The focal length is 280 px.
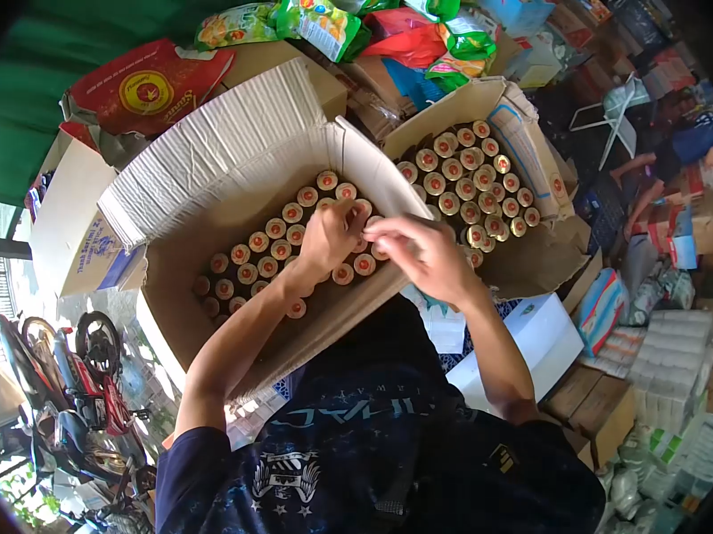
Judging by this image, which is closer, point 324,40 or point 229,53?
point 324,40

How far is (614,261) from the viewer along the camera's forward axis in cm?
147.6

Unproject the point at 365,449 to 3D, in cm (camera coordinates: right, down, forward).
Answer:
(0.8, 15.9, 20.1)

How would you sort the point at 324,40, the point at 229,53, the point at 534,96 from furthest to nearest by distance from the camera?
1. the point at 534,96
2. the point at 229,53
3. the point at 324,40

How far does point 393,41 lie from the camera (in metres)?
0.409

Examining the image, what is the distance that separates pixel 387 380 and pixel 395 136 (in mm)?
394

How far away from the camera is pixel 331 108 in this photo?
1.785 ft

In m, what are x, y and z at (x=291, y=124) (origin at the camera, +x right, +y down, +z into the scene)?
(-0.101, -0.222, 0.377)

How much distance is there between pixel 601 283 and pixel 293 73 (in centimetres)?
205.6

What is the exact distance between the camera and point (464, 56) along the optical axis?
44.5 centimetres

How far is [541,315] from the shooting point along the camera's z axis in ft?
3.917

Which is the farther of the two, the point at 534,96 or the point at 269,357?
the point at 534,96

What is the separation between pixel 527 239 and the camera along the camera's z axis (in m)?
0.603

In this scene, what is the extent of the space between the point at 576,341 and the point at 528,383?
1.364m

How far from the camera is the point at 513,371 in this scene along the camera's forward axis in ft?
1.026

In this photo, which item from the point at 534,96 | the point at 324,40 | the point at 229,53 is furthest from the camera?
the point at 534,96

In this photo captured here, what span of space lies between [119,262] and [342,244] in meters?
0.587

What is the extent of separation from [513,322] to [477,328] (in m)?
1.212

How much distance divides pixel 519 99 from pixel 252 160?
1.845ft

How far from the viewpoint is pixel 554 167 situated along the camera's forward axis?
482 mm

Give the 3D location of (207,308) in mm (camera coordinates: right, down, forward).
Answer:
(-348, 98, 570)

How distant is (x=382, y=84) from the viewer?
511 mm
